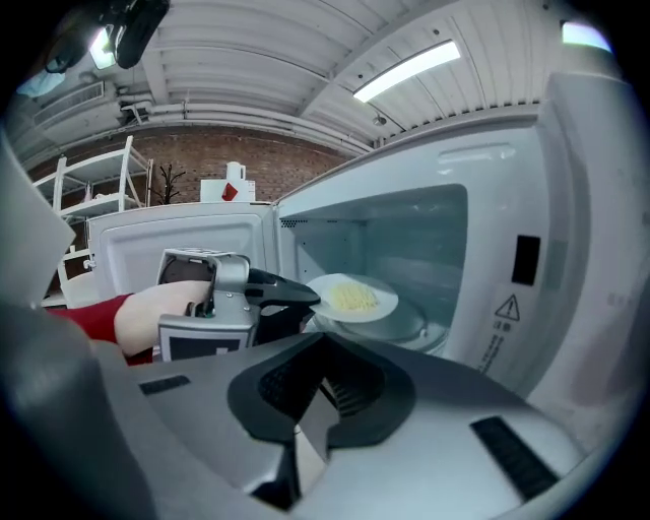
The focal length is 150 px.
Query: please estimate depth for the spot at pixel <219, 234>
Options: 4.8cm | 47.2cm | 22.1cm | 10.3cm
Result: 22.1cm
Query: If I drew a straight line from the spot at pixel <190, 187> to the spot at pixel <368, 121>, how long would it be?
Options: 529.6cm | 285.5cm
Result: 285.5cm
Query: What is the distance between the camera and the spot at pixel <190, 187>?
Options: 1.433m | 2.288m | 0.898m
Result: 1.433m
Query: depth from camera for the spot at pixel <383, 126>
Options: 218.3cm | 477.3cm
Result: 218.3cm
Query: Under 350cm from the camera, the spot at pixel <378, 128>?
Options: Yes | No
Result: Yes
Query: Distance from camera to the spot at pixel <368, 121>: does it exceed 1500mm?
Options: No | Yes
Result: Yes
